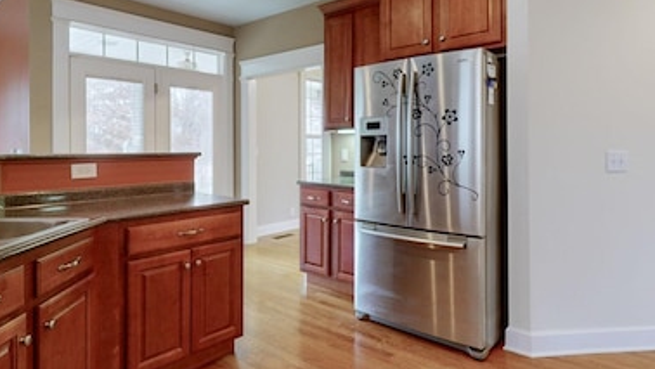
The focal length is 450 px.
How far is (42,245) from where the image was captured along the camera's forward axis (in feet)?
5.16

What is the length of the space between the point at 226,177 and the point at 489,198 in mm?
3355

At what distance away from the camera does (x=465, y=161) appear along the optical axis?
2.47m

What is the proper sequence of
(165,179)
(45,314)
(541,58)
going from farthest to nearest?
(165,179)
(541,58)
(45,314)

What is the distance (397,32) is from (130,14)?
266 centimetres

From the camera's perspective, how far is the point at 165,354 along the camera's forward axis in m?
2.24

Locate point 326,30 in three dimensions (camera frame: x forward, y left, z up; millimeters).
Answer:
(3765, 5, 1329)

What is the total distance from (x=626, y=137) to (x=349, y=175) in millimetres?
2457

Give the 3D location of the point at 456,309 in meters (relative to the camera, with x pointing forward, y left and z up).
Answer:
(2.58, -0.73, -0.69)

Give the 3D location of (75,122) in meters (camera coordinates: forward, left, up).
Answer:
(3.91, 2.17, 0.55)

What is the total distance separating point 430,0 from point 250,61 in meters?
2.62

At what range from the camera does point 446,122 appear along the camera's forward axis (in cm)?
252

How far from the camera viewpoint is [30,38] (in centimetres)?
359

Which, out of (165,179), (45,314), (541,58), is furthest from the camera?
(165,179)

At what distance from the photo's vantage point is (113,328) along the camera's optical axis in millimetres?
2052

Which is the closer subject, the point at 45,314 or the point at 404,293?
the point at 45,314

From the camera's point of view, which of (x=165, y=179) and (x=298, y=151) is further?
(x=298, y=151)

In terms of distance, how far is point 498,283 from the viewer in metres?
2.65

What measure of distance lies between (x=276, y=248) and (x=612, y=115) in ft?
12.1

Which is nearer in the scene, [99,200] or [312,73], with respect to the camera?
[99,200]

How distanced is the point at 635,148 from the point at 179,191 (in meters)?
2.70

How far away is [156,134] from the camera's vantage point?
4557 millimetres

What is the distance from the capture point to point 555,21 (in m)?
2.39
